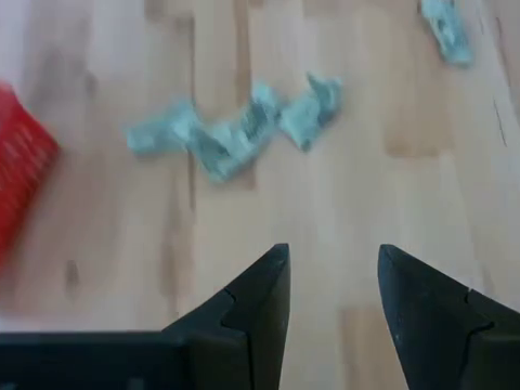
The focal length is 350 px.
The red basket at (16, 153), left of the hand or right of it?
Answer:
Left.
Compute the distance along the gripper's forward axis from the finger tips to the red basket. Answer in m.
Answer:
Around 0.117 m.
